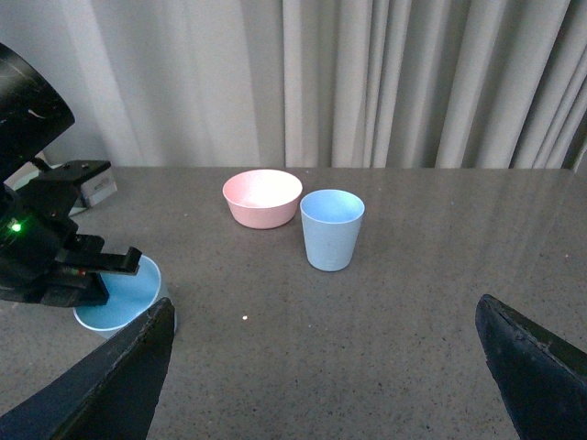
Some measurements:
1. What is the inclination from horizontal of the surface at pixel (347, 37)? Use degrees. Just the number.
85
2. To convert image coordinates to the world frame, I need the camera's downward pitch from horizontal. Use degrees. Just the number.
32
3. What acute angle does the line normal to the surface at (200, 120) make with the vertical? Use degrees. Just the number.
82
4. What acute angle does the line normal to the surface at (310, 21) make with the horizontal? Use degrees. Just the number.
3
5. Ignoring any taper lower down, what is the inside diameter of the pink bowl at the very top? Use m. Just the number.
0.116
